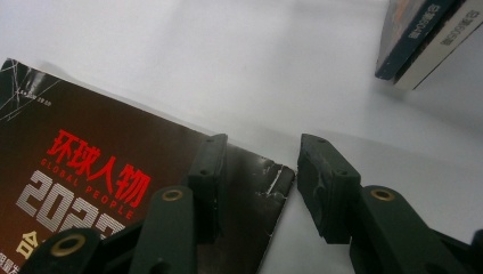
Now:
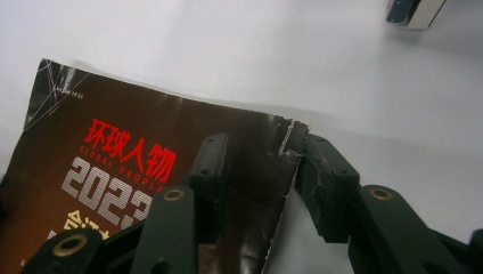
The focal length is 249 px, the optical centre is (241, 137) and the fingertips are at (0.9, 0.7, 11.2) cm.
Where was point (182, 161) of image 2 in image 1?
[156, 186]
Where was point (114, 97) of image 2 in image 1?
[86, 111]
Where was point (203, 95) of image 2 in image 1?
[185, 121]
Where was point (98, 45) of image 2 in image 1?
[74, 50]
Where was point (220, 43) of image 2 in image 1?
[207, 69]
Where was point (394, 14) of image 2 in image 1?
[383, 72]
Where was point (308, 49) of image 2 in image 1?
[296, 90]
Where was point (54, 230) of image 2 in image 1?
[4, 252]
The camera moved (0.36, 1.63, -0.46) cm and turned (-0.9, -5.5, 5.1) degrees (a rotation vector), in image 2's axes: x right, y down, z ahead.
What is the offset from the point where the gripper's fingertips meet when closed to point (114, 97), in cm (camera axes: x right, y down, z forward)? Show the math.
Same point in image 1: (86, 111)
Lens distortion: small
Corrected for the turn = (86, 111) rotated by (0.9, 5.5, -5.1) degrees = (115, 121)
Parallax in y = 121 - 97 = 24 px
Pixels from centre = 121 - 137 = -16 px
Depth = (focal length · move down - pixels from centre · move ahead) / parallax = (249 · 1.63 - (-16) · (-0.46)) / 24 = (405.87 - 7.36) / 24 = 398.51 / 24 = 16.6 cm
Right of the camera = (x - centre x) · depth / focal length = (114 - 241) · 16.6 / 249 = -8.5 cm
Down from the camera = (y - centre y) · depth / focal length = (97 - 137) · 16.6 / 249 = -2.7 cm
Offset = (right, down, depth) - fingertips = (-8.5, -2.7, 16.6) - (0.9, 0.7, 11.2) = (-9.4, -3.4, 5.4) cm
Between the fingers? no
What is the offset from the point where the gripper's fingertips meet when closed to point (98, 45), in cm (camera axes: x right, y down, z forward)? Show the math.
Same point in image 1: (74, 50)
Lens distortion: small
Corrected for the turn = (74, 50) rotated by (0.9, 5.5, -5.1) degrees = (99, 64)
Parallax in y = 64 - 45 = 19 px
Pixels from centre = 64 - 137 = -73 px
Depth = (focal length · move down - pixels from centre · move ahead) / parallax = (249 · 1.63 - (-73) · (-0.46)) / 19 = (405.87 - 33.58) / 19 = 372.29 / 19 = 19.6 cm
Right of the camera ≈ -11.4 cm
Down from the camera ≈ -7.4 cm
Offset = (right, down, depth) - fingertips = (-11.4, -7.4, 19.6) - (0.9, 0.7, 11.2) = (-12.3, -8.1, 8.4) cm
Between the fingers? no
